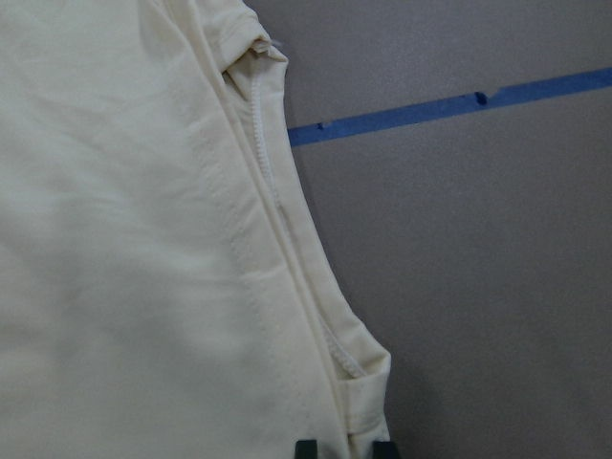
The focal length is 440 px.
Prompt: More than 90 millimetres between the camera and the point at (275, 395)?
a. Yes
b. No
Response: a. Yes

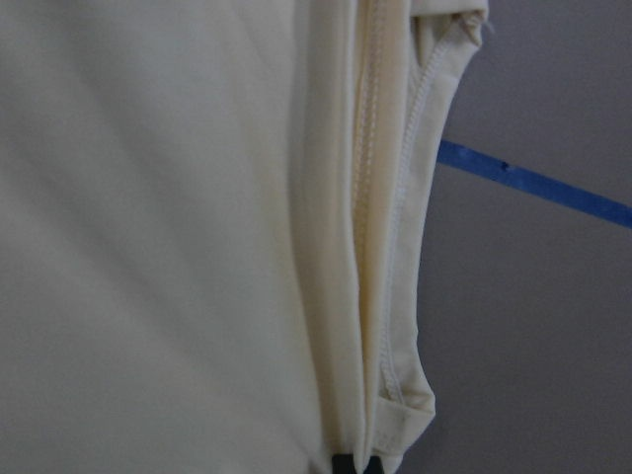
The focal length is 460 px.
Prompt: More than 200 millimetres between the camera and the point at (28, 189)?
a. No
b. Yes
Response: a. No

